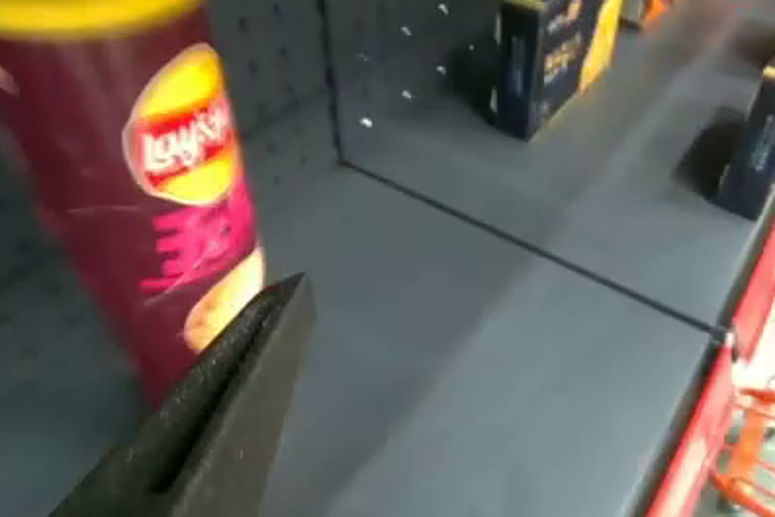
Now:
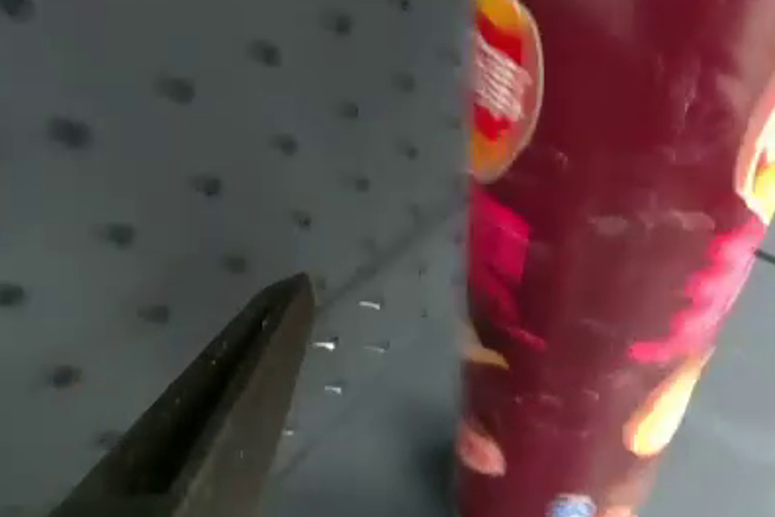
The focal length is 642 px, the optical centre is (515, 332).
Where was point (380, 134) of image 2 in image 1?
hidden
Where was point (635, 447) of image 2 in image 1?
[196, 347]
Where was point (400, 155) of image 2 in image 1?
hidden
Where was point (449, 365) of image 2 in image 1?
hidden
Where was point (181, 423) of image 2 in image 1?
on the gripper
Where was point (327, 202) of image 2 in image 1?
[13, 189]
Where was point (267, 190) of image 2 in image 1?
out of view
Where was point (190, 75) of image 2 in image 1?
out of view
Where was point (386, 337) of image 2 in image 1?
hidden
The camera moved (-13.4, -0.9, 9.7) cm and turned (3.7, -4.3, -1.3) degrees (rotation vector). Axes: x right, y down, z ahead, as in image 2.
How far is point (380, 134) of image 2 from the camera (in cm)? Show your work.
Same point in image 1: hidden, so can't triangulate
Depth ~ 19.2 cm
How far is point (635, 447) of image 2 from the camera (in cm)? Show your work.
Same point in image 1: (196, 347)
Lens distortion: small
Corrected for the turn = (196, 347) rotated by (-3.7, 4.3, 1.3) degrees = (252, 381)
Disparity in x = 252 - 635 = -383 px
Pixels from centre = 252 - 515 = -263 px
Depth = (focal length * move right - pixels from centre * move ahead) / disparity = (642 * (-13.4) - (-263) * 9.7) / (-383) = (-8602.8 - (-2551.1)) / (-383) = -6051.7 / (-383) = 15.8 cm
